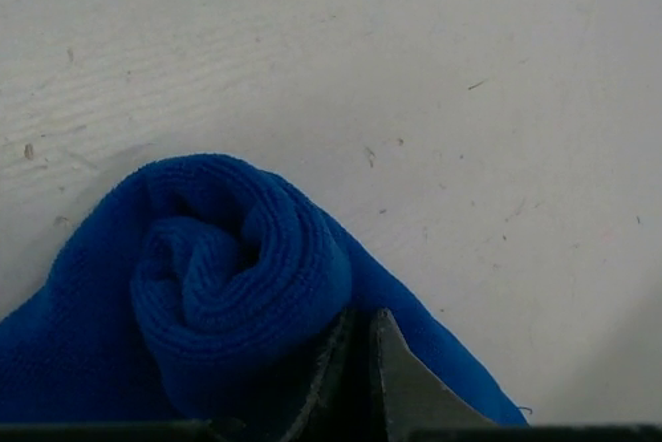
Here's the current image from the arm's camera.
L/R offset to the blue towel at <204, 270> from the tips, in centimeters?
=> 3 centimeters to the left
